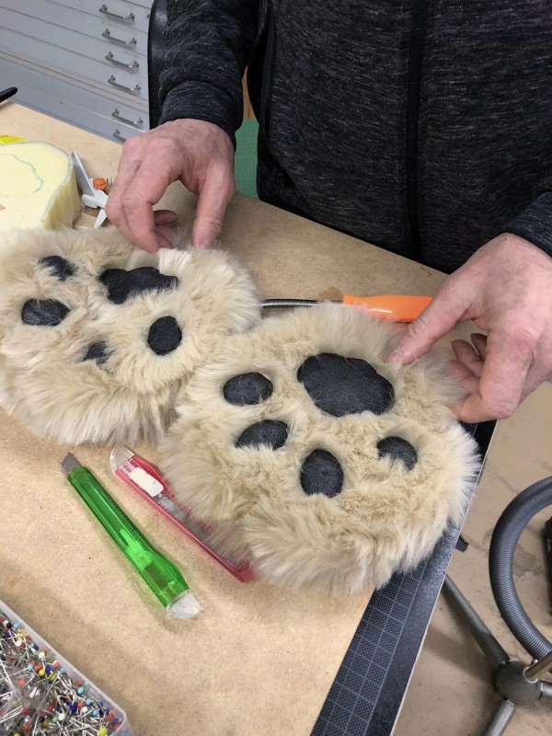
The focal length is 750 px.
Q1. Let me know the depth of the fur paw piece at (321,451). Answer in millimeters.
A1. It's about 623 millimeters away.

Q2. Guess how far point (421,584) is from the lens. Answer in millimeters.
A2. 668 millimeters.

Q3. When you look at this photo, can you tell me which of the two, the sleeve cuff at (202,107) or point (52,362), is positioned farther away from the camera that took it?
A3. The farther one is the sleeve cuff at (202,107).

Q4. Need depth of point (351,603) from the camera. Answer in millimeters.
A4. Somewhere near 637 millimeters.

Q5. Depth of point (199,87) from the viewer in millimeters?
A5. Estimated at 869 millimeters.

